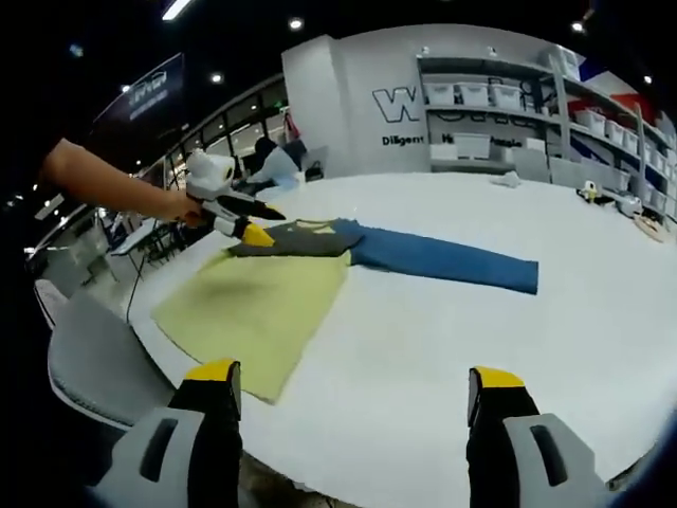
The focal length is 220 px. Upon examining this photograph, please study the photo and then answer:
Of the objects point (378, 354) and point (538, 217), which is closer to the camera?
point (378, 354)

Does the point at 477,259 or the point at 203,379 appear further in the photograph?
the point at 477,259

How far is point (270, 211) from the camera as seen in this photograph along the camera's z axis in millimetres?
396

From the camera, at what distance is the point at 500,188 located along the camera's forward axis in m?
0.675

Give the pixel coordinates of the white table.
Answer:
(444, 349)

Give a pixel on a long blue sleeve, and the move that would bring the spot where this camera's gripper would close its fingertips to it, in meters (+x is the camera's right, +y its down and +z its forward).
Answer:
[450, 258], offset (0.143, -0.065, 0.199)

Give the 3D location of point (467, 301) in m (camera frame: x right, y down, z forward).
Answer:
(0.142, 0.045, 0.247)

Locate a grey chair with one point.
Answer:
[90, 360]

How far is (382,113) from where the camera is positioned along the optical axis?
88.09 inches

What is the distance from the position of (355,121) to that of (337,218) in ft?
8.112

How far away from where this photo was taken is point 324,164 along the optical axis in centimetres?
219.7

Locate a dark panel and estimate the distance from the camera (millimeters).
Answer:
(302,239), 477 millimeters

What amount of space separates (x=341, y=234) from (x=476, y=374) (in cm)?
40.4

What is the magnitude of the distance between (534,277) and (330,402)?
0.313 m

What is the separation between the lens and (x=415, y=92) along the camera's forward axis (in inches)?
77.33

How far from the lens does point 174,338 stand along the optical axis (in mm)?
257

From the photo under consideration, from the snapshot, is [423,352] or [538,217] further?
[538,217]

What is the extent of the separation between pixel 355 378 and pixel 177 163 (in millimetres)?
6853

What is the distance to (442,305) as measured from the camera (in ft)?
0.822

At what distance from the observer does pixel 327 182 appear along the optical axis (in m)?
1.125

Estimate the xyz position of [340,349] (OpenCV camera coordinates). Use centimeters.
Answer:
(-1.2, 8.8, 22.1)
